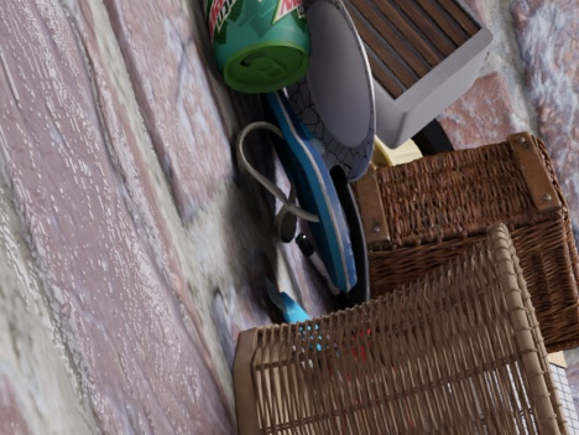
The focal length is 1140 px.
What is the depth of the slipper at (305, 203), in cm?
95.8
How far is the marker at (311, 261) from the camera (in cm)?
112.2
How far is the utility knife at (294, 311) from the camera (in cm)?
93.9
